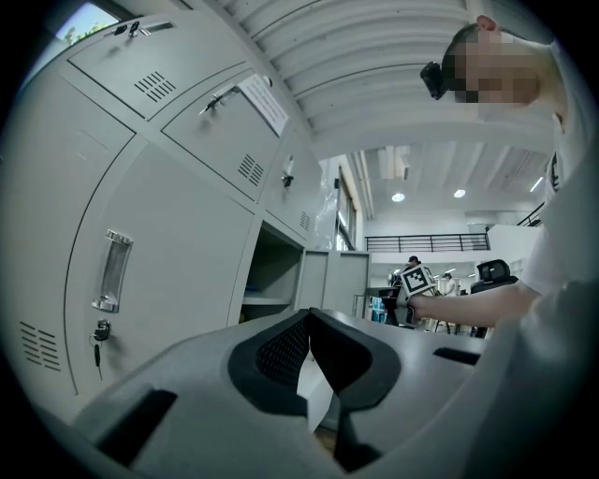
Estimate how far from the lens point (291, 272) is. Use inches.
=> 23.1 inches
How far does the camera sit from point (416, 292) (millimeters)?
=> 290 millimeters
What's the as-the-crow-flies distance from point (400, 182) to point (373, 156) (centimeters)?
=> 146.1 centimeters
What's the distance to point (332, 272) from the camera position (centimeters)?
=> 48.5 centimeters
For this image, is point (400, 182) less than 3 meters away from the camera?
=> no
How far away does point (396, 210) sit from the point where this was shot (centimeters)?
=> 530.5 centimeters
